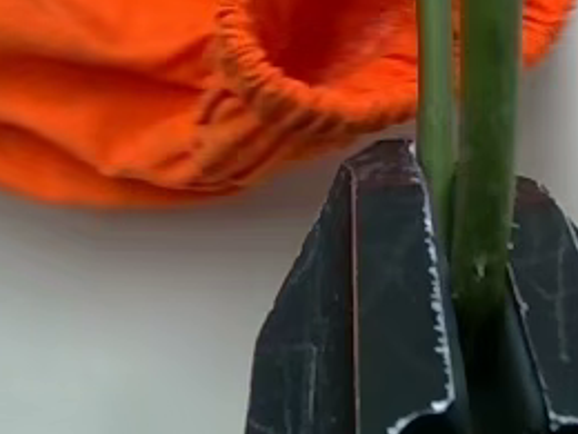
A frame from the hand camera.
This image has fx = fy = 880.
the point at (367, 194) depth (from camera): 7.5 cm
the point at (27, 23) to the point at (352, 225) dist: 6.8 cm
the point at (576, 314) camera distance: 6.6 cm
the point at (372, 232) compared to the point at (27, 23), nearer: the point at (372, 232)
